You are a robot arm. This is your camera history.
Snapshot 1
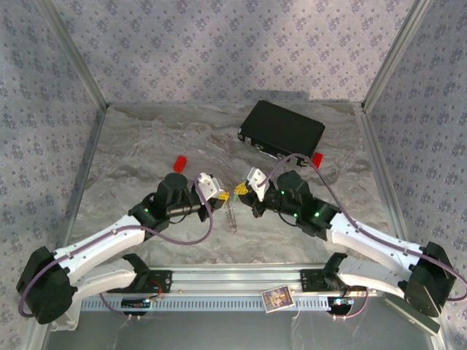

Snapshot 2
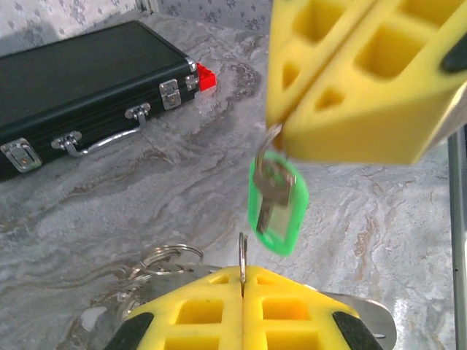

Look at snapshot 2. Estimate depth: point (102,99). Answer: Approximately 351 mm.
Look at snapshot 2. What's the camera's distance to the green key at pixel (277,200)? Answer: Approximately 83 mm.
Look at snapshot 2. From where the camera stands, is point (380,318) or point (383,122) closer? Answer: Point (383,122).
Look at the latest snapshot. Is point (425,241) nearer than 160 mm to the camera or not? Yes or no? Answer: No.
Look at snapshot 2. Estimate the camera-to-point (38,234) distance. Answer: Approximately 304 mm.
